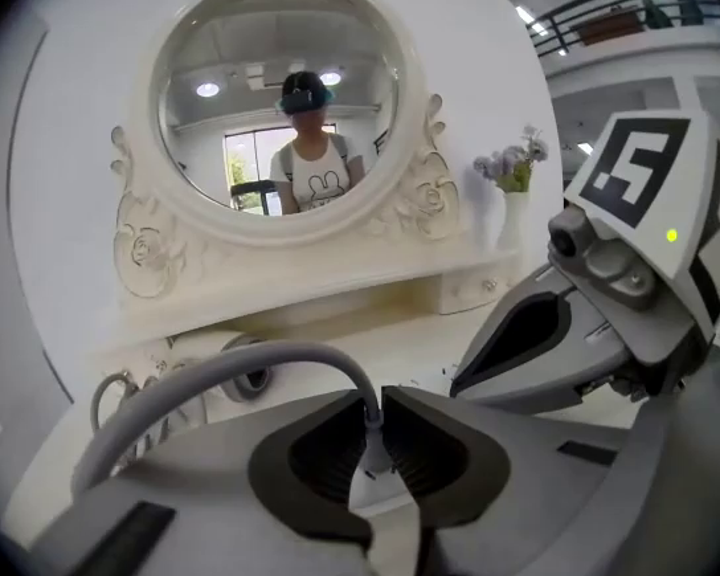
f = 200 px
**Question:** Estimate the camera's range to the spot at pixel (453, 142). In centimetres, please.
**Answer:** 34.8

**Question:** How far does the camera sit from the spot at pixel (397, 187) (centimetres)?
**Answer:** 33.7

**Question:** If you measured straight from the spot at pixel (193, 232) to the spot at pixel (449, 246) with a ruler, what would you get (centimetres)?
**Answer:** 47.5

